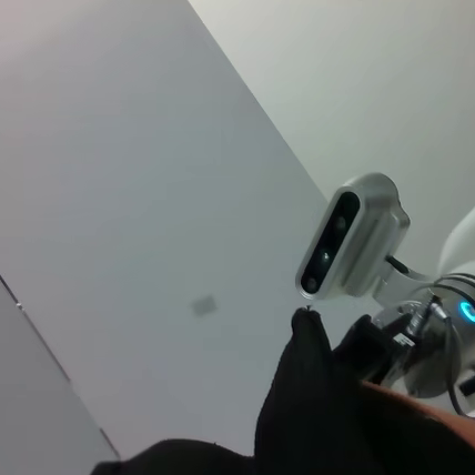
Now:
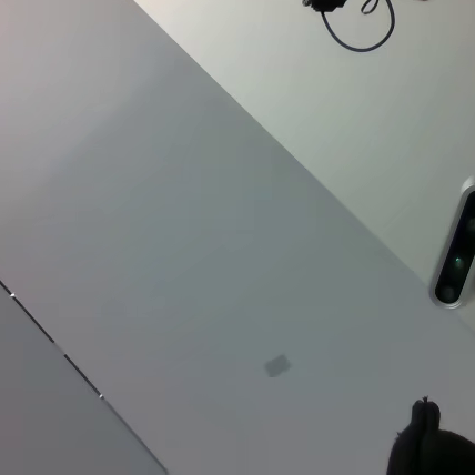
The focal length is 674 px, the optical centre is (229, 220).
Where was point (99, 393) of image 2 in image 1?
[17, 301]
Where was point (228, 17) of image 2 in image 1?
out of view
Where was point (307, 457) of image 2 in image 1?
[218, 398]
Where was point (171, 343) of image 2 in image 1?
[102, 268]
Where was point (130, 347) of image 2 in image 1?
[59, 266]
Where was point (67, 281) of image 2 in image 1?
[3, 188]
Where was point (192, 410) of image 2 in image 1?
[112, 336]
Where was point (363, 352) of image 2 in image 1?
[289, 306]
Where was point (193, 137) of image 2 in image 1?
[159, 64]
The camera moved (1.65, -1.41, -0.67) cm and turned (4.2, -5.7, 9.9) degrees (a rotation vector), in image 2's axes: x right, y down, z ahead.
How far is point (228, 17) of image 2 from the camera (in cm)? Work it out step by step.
Same point in image 1: out of view, so can't triangulate
Depth by eye: about 200.2 cm
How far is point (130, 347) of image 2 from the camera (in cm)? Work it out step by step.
Same point in image 1: (59, 266)
Lens distortion: small
With the camera's turn undone = (59, 266) rotated by (-4.2, 5.7, -9.9) degrees = (142, 337)
Shift in x = 142 - 130 = 12 px
Pixels from centre = 142 - 229 = -87 px
Depth = (focal length * move right - pixels from centre * move ahead) / shift = (674 * 1.65 - (-87) * (-0.67)) / 12 = (1112.1 - 58.29) / 12 = 1053.81 / 12 = 87.8 cm
